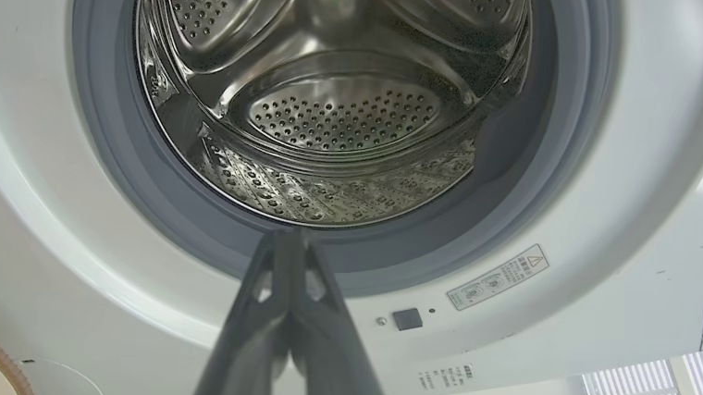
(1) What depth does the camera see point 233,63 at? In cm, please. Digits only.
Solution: 68.6
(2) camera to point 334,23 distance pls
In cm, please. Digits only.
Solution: 65.1
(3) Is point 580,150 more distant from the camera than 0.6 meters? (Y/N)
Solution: N.
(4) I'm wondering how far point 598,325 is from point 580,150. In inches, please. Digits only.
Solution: 6.1
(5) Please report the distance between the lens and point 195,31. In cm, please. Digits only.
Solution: 66.1
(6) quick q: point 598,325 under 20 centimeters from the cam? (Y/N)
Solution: N.
